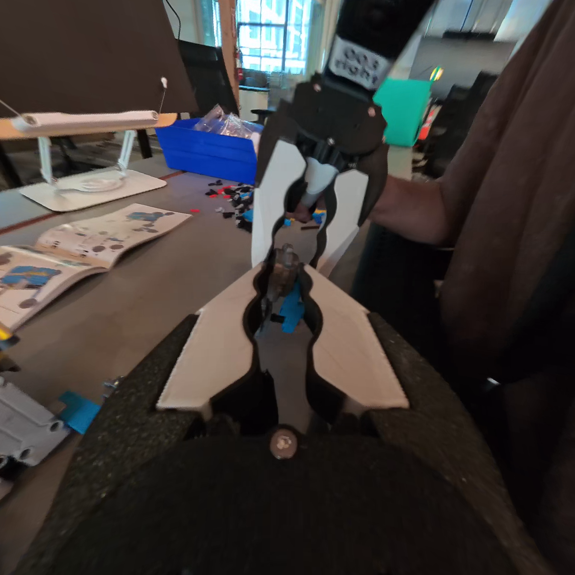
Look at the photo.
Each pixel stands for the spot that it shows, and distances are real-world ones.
Euclidean distance point column 28, row 467 to point column 336, row 10 - 737.2cm
Euclidean distance point column 196, row 414 to point column 458, row 300 - 29.3cm
Euclidean distance point column 452, row 42 to point column 541, row 117 - 633.6cm
more distant of point column 196, row 414 / point column 541, row 117 - Point column 541, row 117
point column 388, row 402-point column 28, row 467 closer to camera - Point column 388, row 402
depth of point column 452, row 42 - 418.7cm
depth at point column 336, row 10 - 479.0cm
